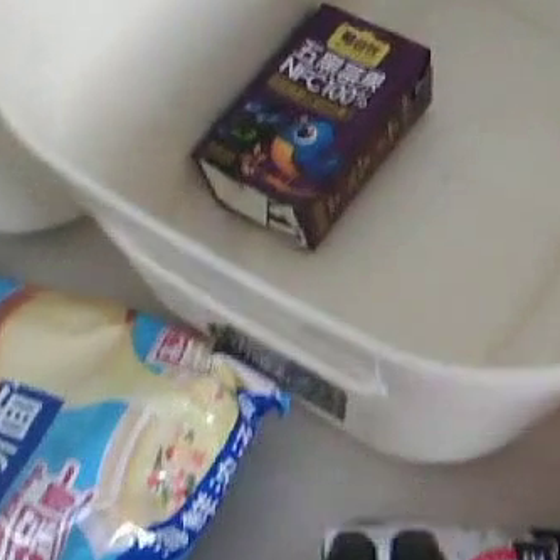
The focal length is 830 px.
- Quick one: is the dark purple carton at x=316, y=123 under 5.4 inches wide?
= yes
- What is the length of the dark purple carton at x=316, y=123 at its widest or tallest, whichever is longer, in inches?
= 3.6
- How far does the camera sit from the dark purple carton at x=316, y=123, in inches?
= 12.0
